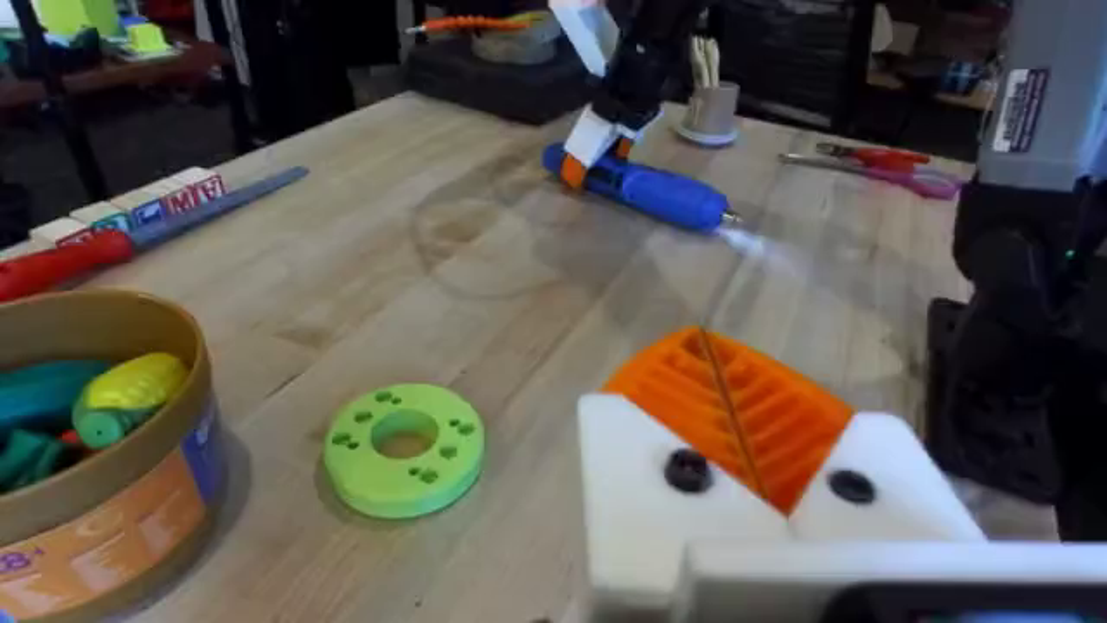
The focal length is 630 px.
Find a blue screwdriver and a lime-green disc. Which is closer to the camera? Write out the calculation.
Blue screwdriver: pixel (666, 196), depth ≈ 60.9 cm
Lime-green disc: pixel (405, 435), depth ≈ 37.5 cm
Compare the depths: 37.5 < 60.9
Closer to the camera: lime-green disc
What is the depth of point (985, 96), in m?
1.64
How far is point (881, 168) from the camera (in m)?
0.75
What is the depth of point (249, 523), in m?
0.33
